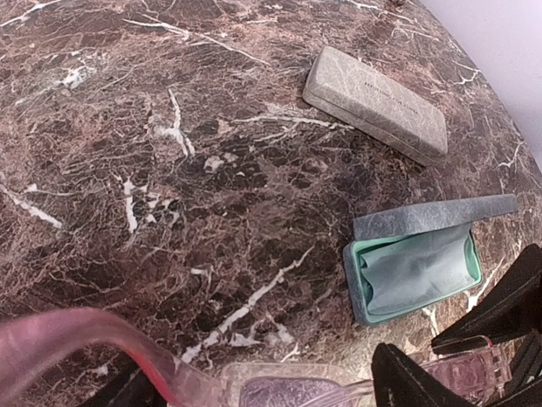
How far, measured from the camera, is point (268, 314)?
0.196m

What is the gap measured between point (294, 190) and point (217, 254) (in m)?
0.080

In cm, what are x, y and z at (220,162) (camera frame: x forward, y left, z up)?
(22.7, 3.9, 3.1)

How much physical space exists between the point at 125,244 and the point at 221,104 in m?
0.142

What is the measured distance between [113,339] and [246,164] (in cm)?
16.0

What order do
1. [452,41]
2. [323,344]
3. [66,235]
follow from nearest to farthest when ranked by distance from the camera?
1. [66,235]
2. [323,344]
3. [452,41]

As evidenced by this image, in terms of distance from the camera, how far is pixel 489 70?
0.516m

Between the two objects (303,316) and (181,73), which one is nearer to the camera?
(303,316)

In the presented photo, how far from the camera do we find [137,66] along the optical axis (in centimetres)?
23.8

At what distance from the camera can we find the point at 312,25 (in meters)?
0.337

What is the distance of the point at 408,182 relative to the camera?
0.282 meters

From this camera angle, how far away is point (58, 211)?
0.175 meters

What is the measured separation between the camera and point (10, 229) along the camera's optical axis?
15.8 cm

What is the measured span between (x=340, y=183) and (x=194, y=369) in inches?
7.31

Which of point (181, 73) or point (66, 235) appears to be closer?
point (66, 235)

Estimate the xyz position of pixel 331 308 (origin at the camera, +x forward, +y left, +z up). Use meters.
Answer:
(0.211, -0.045, -0.078)

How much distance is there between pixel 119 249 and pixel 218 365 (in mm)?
101

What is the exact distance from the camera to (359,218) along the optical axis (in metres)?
0.207

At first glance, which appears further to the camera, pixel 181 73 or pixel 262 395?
pixel 181 73

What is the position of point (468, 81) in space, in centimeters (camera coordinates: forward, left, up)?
(43.8, -36.4, 22.4)

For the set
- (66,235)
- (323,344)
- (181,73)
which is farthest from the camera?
(181,73)

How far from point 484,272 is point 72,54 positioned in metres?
0.495

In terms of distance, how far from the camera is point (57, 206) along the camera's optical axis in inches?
6.93
